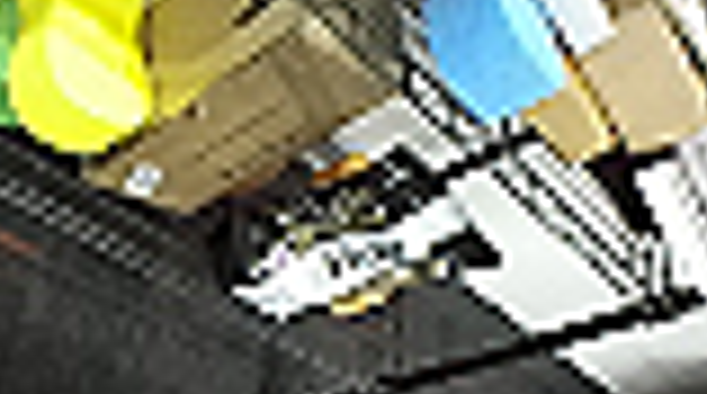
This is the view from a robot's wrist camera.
Using depth, how far is the point at x=67, y=362 from the point at x=174, y=192? Reply in plain English.
Somewhere around 28.7 centimetres.
Judging from the image, how far is the point at x=532, y=246 from the point at x=317, y=120? Reply in plain English.
That's roughly 86.7 centimetres.
100 centimetres — is the point at x=22, y=111 closer than that to the camera? Write 1 for yes and 0 for no.
1
Note to self: check how much farther the point at x=523, y=291 is from the camera than the point at x=317, y=120. Reply in plain English.
About 87.8 centimetres further away.
Compute the depth of the point at x=702, y=138 in camera coordinates. Reply in plain English.
Its depth is about 87.5 centimetres.
In three-dimensional space, how far apart are the point at x=523, y=291 and the point at x=702, y=138? Reply in plain English.
Just about 81.2 centimetres.
